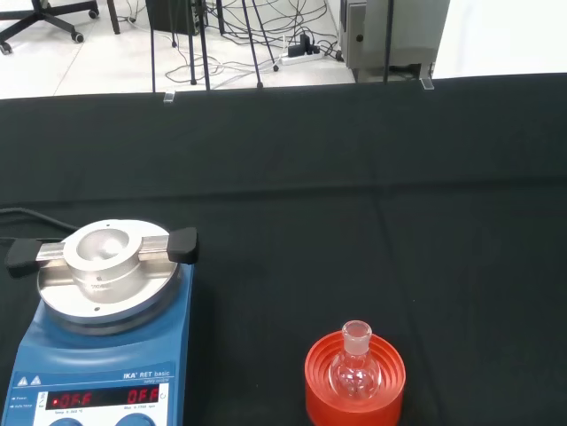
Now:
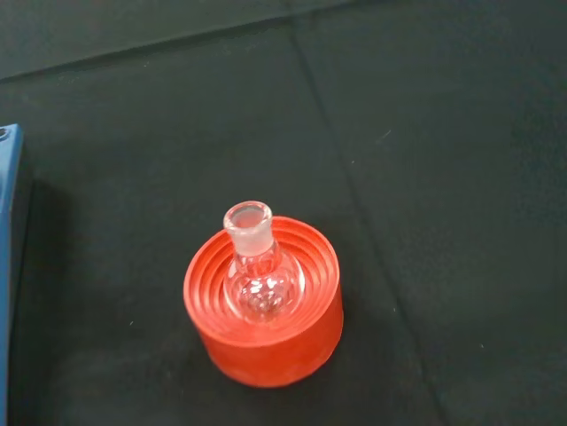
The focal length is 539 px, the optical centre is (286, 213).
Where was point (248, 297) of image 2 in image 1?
[344, 381]
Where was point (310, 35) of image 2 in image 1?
[389, 203]
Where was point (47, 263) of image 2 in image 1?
[201, 335]
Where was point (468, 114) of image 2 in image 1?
[498, 282]
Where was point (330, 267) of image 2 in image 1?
[399, 372]
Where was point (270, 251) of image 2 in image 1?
[364, 355]
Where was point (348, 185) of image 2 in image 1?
[410, 317]
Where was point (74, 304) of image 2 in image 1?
[220, 367]
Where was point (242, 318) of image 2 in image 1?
[337, 393]
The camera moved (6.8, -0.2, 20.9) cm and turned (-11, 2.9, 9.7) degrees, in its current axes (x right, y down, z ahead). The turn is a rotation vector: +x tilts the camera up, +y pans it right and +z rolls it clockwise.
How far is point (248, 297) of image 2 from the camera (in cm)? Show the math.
Same point in image 1: (344, 381)
Lens distortion: small
Corrected for the turn = (344, 381) rotated by (11, -2.9, -9.7) degrees = (333, 263)
Parallax in x = 333 - 248 = 85 px
Pixels from centre = 333 - 286 = 47 px
Depth = (focal length × move right - pixels from centre × move ahead) / parallax = (539 × 6.8 - 47 × 20.9) / 85 = (3665.2 - 982.3) / 85 = 2682.9 / 85 = 31.6 cm
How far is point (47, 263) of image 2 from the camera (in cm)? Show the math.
Same point in image 1: (201, 335)
Lens distortion: small
Corrected for the turn = (201, 335) rotated by (11, -2.9, -9.7) degrees = (188, 245)
Parallax in x = 188 - 47 = 141 px
Pixels from centre = 188 - 286 = -98 px
Depth = (focal length × move right - pixels from centre × move ahead) / parallax = (539 × 6.8 - (-98) × 20.9) / 141 = (3665.2 - (-2048.2)) / 141 = 5713.4 / 141 = 40.5 cm
